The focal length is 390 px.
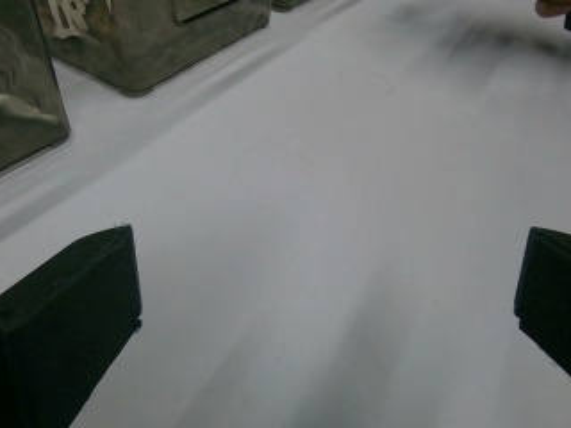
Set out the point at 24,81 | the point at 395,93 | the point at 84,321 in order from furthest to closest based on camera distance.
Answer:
the point at 395,93 → the point at 24,81 → the point at 84,321

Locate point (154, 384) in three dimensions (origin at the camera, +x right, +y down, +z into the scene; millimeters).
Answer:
(-43, 56, 127)

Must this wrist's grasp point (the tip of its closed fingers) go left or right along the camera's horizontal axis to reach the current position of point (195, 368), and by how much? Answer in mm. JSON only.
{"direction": "left", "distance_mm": 43}

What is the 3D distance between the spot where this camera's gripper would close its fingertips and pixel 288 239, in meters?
0.062

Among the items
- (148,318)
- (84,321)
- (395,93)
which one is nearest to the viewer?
(84,321)

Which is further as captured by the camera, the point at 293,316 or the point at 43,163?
the point at 43,163

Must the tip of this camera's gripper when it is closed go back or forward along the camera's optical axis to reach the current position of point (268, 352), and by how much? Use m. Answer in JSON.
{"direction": "forward", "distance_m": 0.027}

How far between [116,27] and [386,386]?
0.675 ft

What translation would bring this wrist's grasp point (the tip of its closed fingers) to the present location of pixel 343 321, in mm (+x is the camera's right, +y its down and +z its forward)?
(10, 36, 39)

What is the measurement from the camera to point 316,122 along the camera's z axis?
23.6cm

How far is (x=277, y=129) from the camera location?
226 mm

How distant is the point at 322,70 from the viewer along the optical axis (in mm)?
280

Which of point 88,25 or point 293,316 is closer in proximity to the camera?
point 293,316

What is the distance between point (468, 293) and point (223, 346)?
0.351 feet

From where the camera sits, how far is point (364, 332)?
0.489ft

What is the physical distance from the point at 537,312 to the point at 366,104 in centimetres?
20.2

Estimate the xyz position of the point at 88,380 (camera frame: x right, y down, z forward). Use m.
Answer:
(-0.035, 0.030, 0.069)

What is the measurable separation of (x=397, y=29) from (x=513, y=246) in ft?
0.800

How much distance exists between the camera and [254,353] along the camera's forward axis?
0.452ft

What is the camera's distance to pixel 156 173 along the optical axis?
189mm

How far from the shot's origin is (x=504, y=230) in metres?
0.197

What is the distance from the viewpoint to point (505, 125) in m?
0.266

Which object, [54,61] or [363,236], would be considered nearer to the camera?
[363,236]

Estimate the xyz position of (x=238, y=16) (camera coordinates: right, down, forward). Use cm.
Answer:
(-3.3, -13.8, 27.0)

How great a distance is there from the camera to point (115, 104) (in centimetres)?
22.0

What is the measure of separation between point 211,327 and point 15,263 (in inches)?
3.15

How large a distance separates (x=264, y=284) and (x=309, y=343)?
0.097 ft
